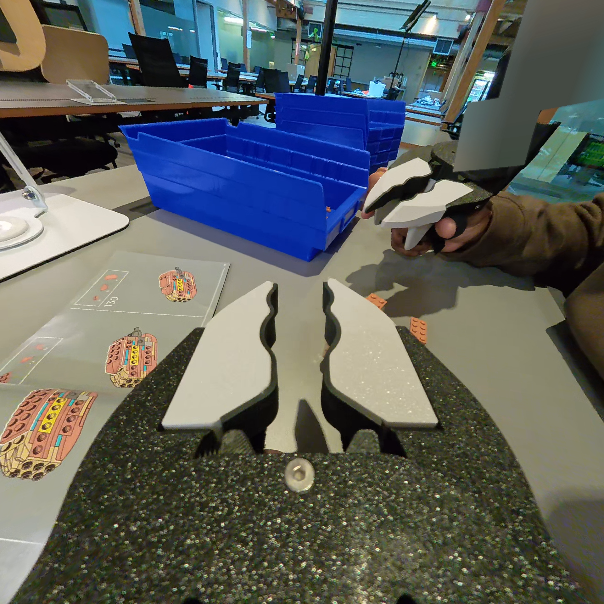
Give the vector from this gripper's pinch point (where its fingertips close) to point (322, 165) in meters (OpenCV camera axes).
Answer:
(0.036, -0.227, 0.294)

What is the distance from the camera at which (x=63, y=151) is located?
4.844 feet

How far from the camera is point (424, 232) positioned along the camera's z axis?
0.255 m

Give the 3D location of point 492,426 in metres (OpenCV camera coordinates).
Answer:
(0.046, 0.030, 0.062)

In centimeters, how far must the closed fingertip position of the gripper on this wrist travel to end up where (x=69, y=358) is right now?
17.9

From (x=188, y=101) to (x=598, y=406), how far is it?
8.156ft

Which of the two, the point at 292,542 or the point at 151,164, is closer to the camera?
the point at 292,542

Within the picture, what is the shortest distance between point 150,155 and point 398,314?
1.199 feet

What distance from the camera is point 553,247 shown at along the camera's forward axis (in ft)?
1.091

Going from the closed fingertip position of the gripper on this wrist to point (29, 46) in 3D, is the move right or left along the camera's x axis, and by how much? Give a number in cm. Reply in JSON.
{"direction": "left", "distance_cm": 31.2}

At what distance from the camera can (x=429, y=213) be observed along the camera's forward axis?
0.716 feet

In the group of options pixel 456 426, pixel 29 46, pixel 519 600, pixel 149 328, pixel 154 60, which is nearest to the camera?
pixel 519 600

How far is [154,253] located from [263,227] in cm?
13.4

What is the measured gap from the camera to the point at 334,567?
3.9 cm

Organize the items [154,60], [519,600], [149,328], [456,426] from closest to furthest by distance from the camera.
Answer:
[519,600] < [456,426] < [149,328] < [154,60]

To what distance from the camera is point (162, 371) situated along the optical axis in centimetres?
7.7

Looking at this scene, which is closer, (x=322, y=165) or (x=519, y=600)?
(x=519, y=600)

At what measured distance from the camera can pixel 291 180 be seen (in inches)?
10.28

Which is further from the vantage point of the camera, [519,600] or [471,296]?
[471,296]

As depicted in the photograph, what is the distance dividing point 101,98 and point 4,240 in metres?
1.770

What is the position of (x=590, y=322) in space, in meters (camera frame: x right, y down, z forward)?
(0.296, 0.021, 0.259)

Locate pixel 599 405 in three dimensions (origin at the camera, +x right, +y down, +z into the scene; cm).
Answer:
(26.0, 9.0, 22.2)

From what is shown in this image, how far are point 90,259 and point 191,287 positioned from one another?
4.86 inches

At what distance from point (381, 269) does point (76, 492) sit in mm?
338

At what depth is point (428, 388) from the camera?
7.1 centimetres

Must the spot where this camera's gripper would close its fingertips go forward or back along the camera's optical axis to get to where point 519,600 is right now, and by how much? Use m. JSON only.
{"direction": "back", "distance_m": 0.108}

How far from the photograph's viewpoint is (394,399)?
0.068 meters
